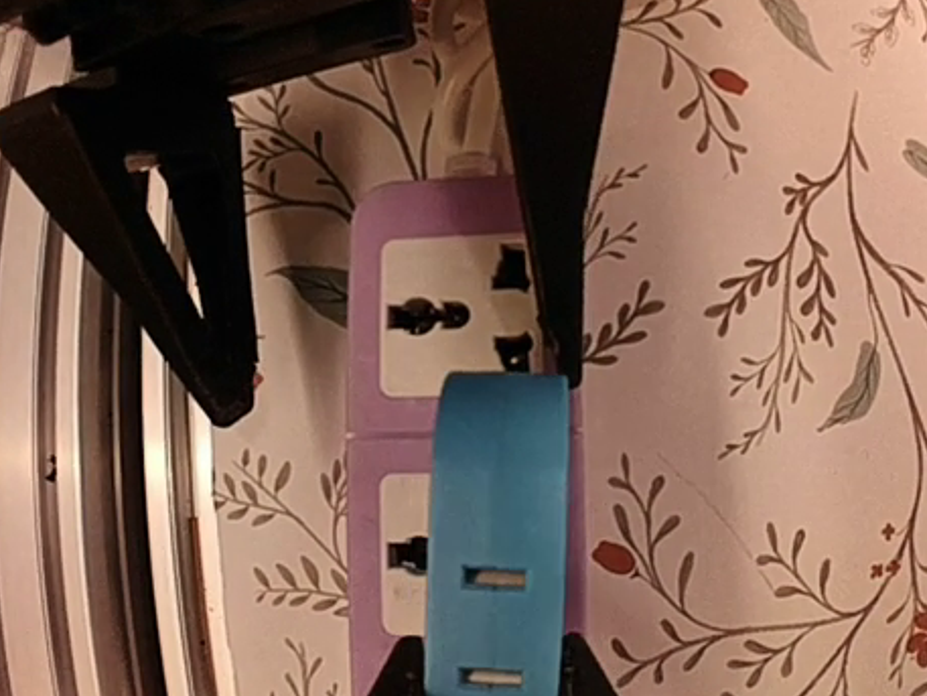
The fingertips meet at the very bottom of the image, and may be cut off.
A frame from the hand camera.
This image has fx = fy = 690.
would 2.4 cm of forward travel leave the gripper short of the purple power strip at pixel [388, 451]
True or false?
True.
